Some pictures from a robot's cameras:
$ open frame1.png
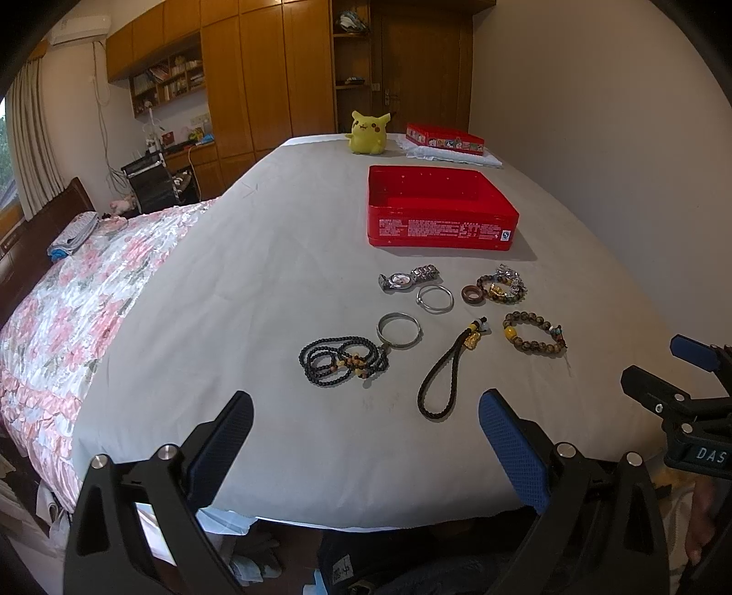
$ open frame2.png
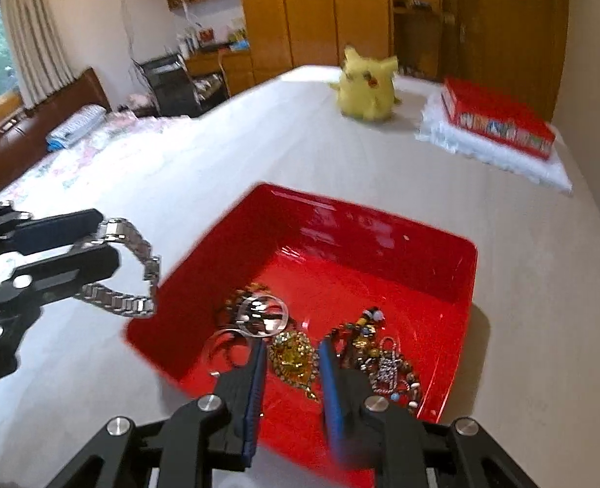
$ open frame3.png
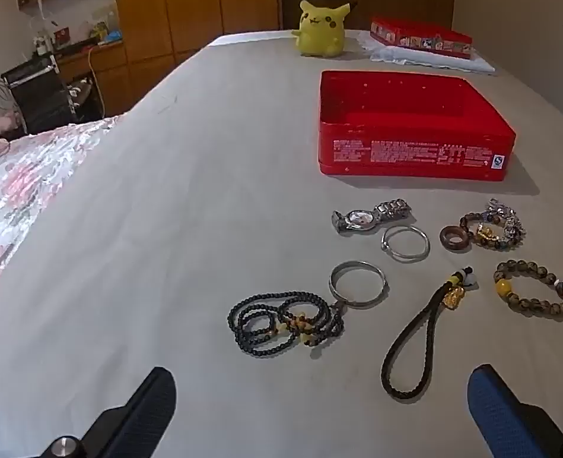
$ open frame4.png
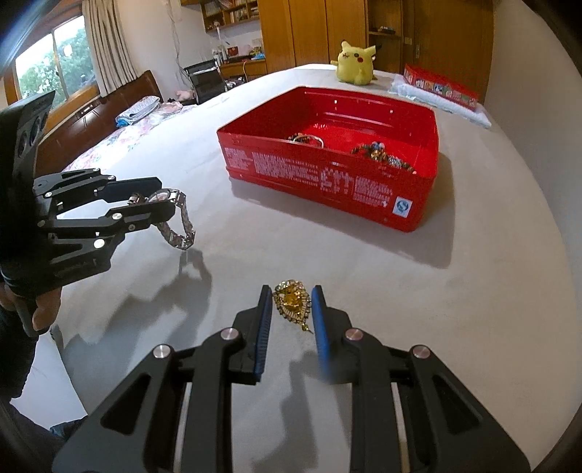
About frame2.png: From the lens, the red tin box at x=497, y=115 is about 471 millimetres away.
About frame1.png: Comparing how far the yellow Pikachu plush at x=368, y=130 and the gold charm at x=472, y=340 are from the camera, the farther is the yellow Pikachu plush.
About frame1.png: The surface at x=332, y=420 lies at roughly 242 millimetres from the camera.
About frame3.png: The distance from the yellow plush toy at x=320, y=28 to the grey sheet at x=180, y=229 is 701 millimetres.
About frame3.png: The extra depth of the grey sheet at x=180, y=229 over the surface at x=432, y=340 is 135 millimetres.
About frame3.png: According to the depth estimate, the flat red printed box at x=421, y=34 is 844 millimetres from the camera.
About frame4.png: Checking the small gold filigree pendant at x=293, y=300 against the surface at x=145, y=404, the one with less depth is the surface at x=145, y=404.
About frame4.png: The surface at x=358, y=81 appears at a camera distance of 570 millimetres.
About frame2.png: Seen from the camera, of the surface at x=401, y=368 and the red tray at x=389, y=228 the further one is the red tray at x=389, y=228.
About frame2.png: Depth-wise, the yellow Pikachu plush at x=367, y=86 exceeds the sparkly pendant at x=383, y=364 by 300 millimetres.
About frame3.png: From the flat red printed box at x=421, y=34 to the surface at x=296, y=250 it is 828 millimetres.
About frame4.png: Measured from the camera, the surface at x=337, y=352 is 75 millimetres away.
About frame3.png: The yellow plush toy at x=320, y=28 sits 826 millimetres from the camera.
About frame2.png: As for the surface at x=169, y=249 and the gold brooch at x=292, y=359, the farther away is the surface at x=169, y=249.
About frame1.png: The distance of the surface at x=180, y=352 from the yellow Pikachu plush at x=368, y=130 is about 834 millimetres.
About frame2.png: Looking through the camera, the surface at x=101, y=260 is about 114 millimetres away.
